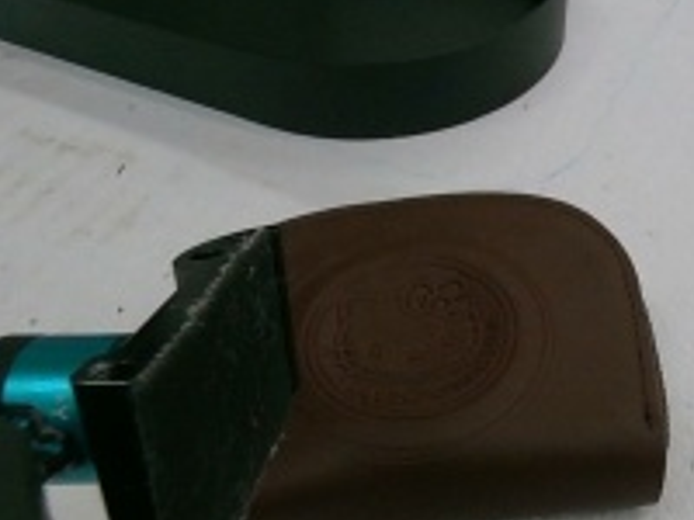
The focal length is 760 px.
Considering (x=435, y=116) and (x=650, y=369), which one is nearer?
(x=650, y=369)

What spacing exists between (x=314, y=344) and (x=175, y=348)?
0.097 m

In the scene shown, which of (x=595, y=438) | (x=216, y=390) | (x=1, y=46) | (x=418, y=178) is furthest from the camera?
(x=1, y=46)

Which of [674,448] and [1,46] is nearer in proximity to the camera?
[674,448]

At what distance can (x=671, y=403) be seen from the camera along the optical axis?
0.182m

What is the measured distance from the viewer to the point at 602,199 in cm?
23.9

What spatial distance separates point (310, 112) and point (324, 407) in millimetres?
133

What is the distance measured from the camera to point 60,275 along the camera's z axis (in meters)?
0.243

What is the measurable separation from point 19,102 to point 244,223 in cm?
11.7

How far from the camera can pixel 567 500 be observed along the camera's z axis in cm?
15.6

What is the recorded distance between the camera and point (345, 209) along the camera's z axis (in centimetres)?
20.9

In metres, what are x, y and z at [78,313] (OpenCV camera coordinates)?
(-0.074, 0.016, 0.231)

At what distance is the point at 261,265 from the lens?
0.107 m

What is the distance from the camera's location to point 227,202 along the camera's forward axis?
0.845 ft

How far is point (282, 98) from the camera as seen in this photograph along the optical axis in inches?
10.66

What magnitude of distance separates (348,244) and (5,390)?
0.117m

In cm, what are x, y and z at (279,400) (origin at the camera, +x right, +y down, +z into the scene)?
(-0.9, 2.0, 10.7)

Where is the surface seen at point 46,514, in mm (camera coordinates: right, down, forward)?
(-24, 21, 67)

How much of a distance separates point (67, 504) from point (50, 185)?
4.89 inches

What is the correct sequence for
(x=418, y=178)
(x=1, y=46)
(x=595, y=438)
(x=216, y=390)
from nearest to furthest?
(x=216, y=390), (x=595, y=438), (x=418, y=178), (x=1, y=46)

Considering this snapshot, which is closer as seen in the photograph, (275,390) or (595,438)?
(275,390)

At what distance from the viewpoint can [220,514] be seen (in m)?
0.088

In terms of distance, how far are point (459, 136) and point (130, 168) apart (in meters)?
0.113
